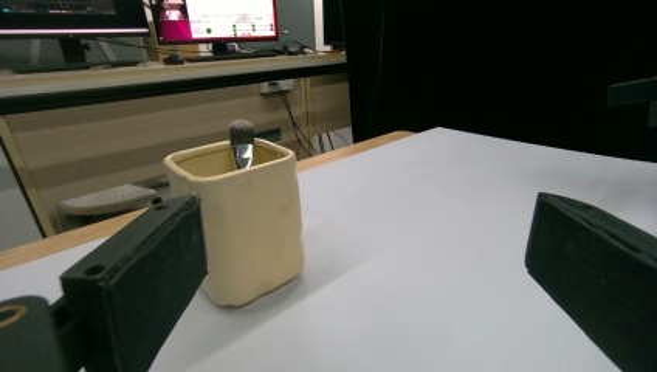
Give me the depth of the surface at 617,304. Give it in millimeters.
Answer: approximately 65 millimeters
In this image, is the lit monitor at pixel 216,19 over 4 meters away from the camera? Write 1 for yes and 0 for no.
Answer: 0
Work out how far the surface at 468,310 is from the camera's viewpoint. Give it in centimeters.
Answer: approximately 25 centimeters
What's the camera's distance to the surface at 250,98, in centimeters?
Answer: approximately 154 centimeters
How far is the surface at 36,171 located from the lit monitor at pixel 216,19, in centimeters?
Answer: approximately 105 centimeters
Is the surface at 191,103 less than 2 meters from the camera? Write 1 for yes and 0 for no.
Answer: 1
